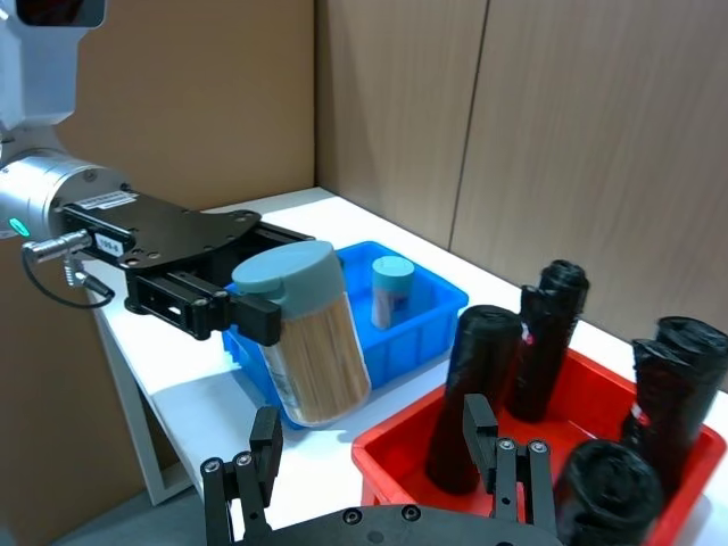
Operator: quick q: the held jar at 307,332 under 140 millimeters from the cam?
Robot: no
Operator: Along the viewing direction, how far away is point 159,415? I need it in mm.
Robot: About 428 millimeters.
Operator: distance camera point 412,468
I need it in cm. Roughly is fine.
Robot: It's about 38 centimeters away.
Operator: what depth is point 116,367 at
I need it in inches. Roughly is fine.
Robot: 32 inches from the camera.
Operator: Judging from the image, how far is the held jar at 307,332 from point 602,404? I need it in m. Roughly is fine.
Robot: Approximately 0.33 meters.
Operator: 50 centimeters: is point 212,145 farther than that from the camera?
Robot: yes
